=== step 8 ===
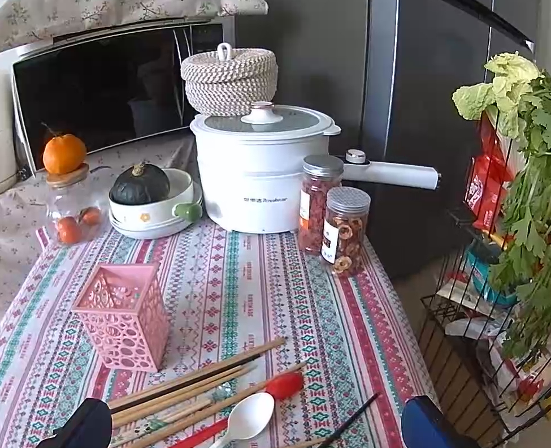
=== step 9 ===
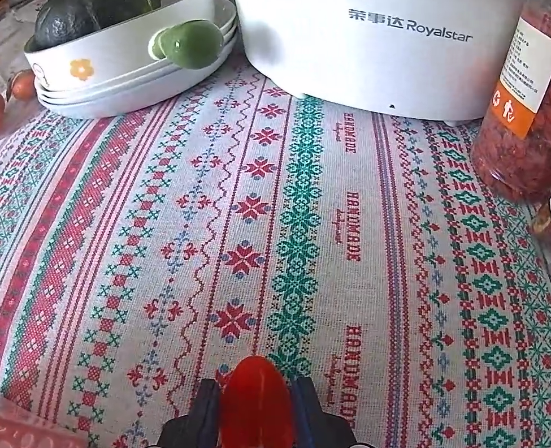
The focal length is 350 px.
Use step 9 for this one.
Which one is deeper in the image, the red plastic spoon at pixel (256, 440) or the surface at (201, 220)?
the surface at (201, 220)

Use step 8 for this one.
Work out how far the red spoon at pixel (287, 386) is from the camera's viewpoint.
32.4 centimetres

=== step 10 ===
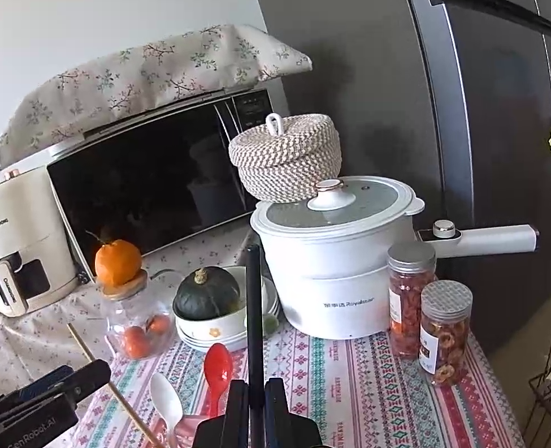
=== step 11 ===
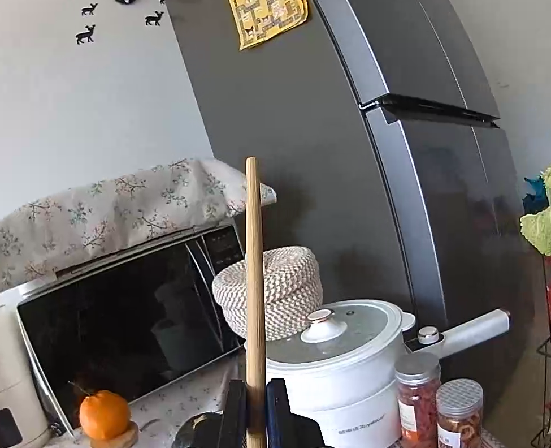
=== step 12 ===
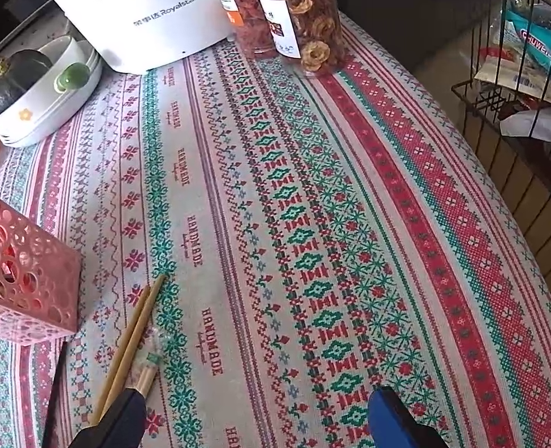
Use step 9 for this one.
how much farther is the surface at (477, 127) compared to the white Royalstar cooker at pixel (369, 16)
6.3 centimetres

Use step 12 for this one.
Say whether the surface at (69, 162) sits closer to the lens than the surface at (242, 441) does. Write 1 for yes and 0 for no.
0

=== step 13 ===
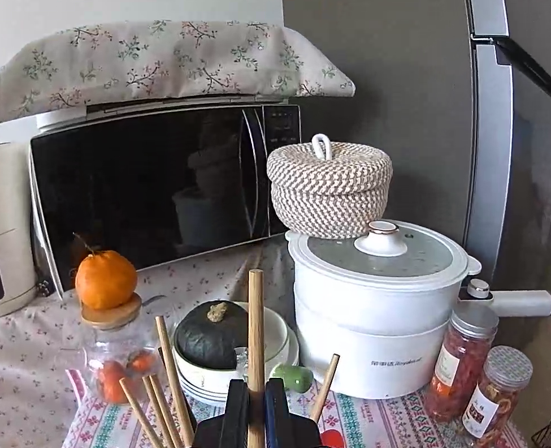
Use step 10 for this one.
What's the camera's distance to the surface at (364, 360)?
42.2 centimetres

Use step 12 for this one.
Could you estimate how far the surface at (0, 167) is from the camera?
37.2 centimetres

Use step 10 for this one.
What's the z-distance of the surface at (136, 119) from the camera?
57.7 centimetres

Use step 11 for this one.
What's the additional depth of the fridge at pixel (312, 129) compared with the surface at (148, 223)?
12.9 centimetres

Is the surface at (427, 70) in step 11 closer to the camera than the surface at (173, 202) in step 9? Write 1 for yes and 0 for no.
0

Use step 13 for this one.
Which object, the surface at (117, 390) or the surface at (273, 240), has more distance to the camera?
the surface at (273, 240)

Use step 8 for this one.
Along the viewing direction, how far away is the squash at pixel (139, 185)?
53.8 centimetres

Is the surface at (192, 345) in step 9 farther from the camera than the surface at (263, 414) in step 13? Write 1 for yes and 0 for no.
1

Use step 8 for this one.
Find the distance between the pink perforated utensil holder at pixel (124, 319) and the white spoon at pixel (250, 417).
15.3 centimetres

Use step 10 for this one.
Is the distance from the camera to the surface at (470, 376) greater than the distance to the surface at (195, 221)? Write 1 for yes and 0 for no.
0

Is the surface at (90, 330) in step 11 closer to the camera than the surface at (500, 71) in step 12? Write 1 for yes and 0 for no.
0

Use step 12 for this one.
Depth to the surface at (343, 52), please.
27.8 centimetres

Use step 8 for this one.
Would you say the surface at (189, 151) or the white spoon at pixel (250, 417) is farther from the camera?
the surface at (189, 151)

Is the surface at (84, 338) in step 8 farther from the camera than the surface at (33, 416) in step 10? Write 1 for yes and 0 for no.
1

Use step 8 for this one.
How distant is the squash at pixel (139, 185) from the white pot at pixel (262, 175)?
20.2 centimetres

